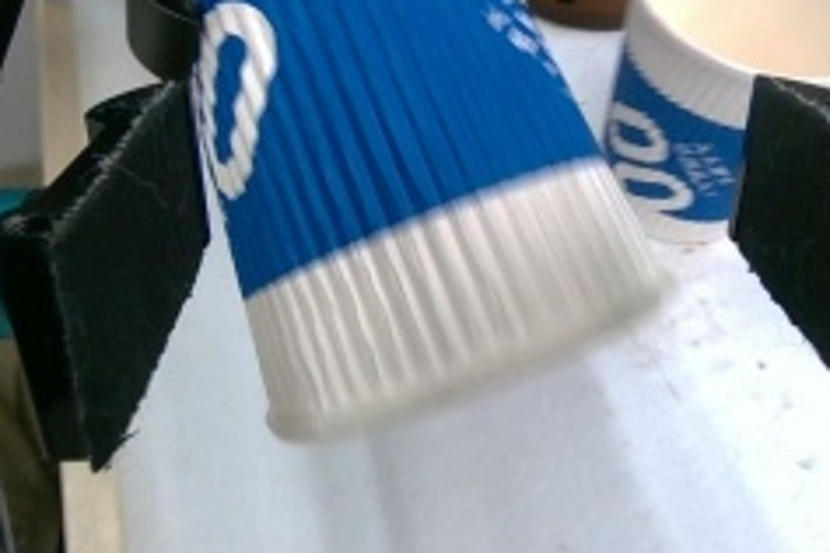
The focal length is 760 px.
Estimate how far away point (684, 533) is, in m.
0.21
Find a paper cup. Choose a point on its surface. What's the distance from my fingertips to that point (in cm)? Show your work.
Where the fingertips would meet: at (469, 211), depth ≈ 11.2 cm
Paper cup: at (443, 253), depth ≈ 10.4 cm
Ahead = object depth − fingertip depth = 10.4 − 11.2 = -0.8 cm
Right of the fingertips ≈ -0.4 cm
Down from the fingertips ≈ 0.5 cm
Straight-line distance = √(ahead² + right² + down²) = √((-0.8)² + (-0.4)² + 0.5²) = 1.0 cm
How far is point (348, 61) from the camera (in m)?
0.11
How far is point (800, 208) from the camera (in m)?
0.09
